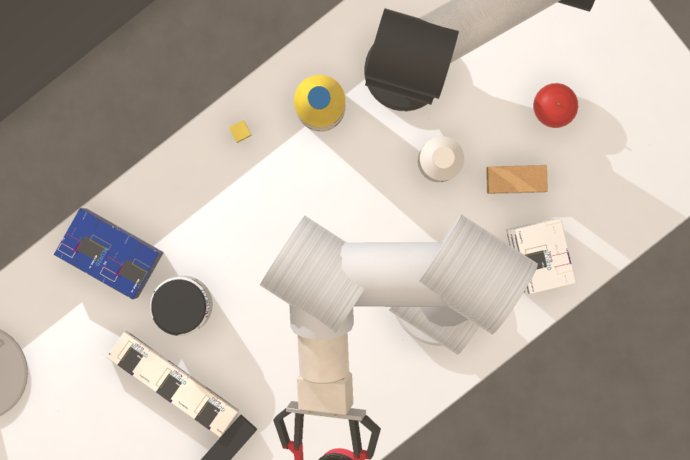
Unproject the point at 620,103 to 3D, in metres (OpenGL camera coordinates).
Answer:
(0.392, 0.179, -2.952)

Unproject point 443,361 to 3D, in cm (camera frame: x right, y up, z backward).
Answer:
(13.9, -18.8, -295.2)

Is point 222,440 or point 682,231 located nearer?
point 222,440

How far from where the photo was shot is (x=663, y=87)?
2.95 meters

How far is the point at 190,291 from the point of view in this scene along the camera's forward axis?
284.8cm

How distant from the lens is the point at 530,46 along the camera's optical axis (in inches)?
116.23

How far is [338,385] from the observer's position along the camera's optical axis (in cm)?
259.9

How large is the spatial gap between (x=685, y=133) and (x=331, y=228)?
0.52 metres

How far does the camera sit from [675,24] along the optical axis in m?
3.87

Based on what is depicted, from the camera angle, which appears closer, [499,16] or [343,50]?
[499,16]

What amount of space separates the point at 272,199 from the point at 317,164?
0.268 ft

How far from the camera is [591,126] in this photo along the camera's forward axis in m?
2.95

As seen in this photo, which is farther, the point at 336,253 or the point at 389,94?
the point at 389,94

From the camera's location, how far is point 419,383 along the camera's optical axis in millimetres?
2951

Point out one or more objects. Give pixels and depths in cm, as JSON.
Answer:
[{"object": "block", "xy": [240, 131], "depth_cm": 292.8}, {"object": "box", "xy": [517, 179], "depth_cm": 291.7}]

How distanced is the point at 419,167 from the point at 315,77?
0.757ft

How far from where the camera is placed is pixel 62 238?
287.6 centimetres

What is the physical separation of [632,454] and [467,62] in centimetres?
118.0
